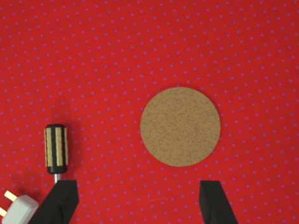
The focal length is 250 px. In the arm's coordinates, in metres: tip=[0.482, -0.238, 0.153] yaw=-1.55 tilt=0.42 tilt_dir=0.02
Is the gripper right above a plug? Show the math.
Plug: at (17, 211)
Spot straight below the gripper: (148, 167)
Offset right in the picture ≈ -0.154 m
Offset up in the picture ≈ -0.051 m
Picture right, in the arm's axes = (cos(yaw), sin(yaw)) = (cos(-1.55), sin(-1.55)) = (0.021, -1.000)
Picture up, in the arm's axes = (-sin(yaw), cos(yaw)) = (1.000, 0.021)
Move = offset right · picture right + offset up · picture up = -0.154 · (0.021, -1.000) + (-0.051) · (1.000, 0.021) = (-0.054, 0.153) m
Target = tip + move = (0.482, -0.238) + (-0.054, 0.153) = (0.428, -0.085) m
Distance to move = √((-0.054)² + 0.153²) = 0.162 m
Lined up (within 0.02 m)? 0.162 ≥ 0.02, so no
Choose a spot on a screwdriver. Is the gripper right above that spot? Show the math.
Screwdriver: at (56, 150)
Spot straight below the gripper: (148, 167)
Offset right in the picture ≈ -0.109 m
Offset up in the picture ≈ 0.021 m
Picture right, in the arm's axes = (cos(yaw), sin(yaw)) = (cos(-1.55), sin(-1.55)) = (0.021, -1.000)
Picture up, in the arm's axes = (-sin(yaw), cos(yaw)) = (1.000, 0.021)
Move = offset right · picture right + offset up · picture up = -0.109 · (0.021, -1.000) + 0.021 · (1.000, 0.021) = (0.019, 0.109) m
Target = tip + move = (0.482, -0.238) + (0.019, 0.109) = (0.501, -0.129) m
Distance to move = √(0.019² + 0.109²) = 0.111 m
Lined up (within 0.02 m)? 0.111 ≥ 0.02, so no
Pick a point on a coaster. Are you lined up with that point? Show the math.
Coaster: at (180, 126)
Spot straight below the gripper: (148, 167)
Offset right in the picture ≈ 0.040 m
Offset up in the picture ≈ 0.051 m
Picture right, in the arm's axes = (cos(yaw), sin(yaw)) = (cos(-1.55), sin(-1.55)) = (0.021, -1.000)
Picture up, in the arm's axes = (-sin(yaw), cos(yaw)) = (1.000, 0.021)
Move = offset right · picture right + offset up · picture up = 0.040 · (0.021, -1.000) + 0.051 · (1.000, 0.021) = (0.052, -0.039) m
Target = tip + move = (0.482, -0.238) + (0.052, -0.039) = (0.534, -0.277) m
Distance to move = √(0.052² + (-0.039)²) = 0.065 m
Lined up (within 0.02 m)? 0.065 ≥ 0.02, so no
